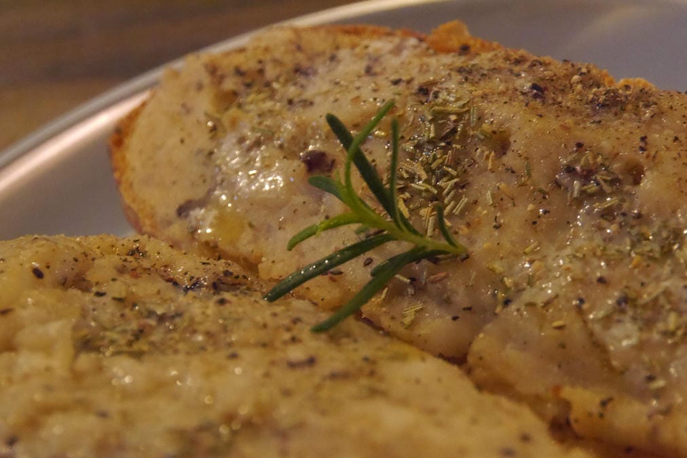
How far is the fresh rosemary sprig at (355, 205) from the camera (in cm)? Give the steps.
Edges: (264, 297), (443, 209)
Real span: about 3.7 cm
Apparent span = sqrt((443 - 264)^2 + (297 - 209)^2) = 199 px
Focal length: about 2030 px
Distance = focal length * real span / apparent span = 2030 * 3.7 / 199 = 37.7 cm
